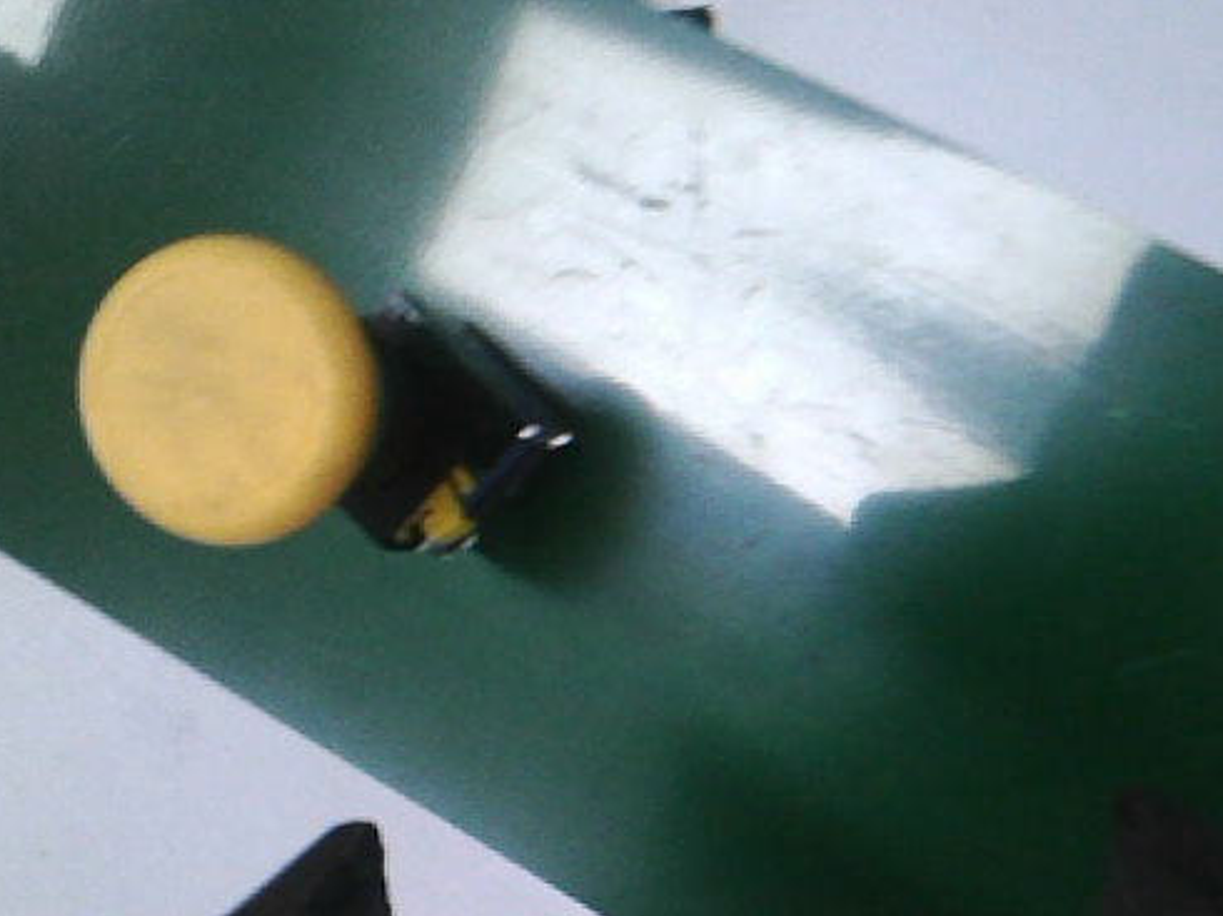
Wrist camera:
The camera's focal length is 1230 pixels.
What would you say the width of the yellow button seen at (225, 370) is? I need it in inches. Just the number.
Answer: 1.4
Please tell me the depth of the yellow button seen at (225, 370) as seen from the camera. I need it in inches. Just the number.
Answer: 5.7
